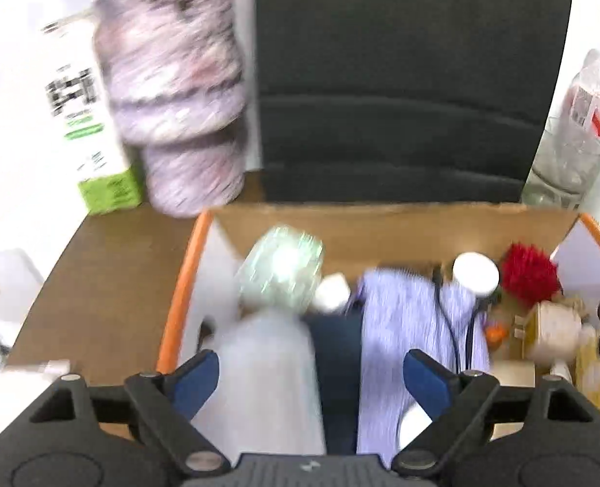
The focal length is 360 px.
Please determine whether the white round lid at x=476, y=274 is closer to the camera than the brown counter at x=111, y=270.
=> yes
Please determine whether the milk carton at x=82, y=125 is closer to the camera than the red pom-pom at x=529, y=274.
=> no
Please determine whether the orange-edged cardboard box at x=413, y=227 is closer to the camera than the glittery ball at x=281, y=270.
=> no
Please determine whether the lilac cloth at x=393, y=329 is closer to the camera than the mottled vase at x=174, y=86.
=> yes
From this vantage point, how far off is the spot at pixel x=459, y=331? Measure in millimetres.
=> about 216 millimetres
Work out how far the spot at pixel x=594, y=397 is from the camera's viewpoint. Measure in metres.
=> about 0.156 metres
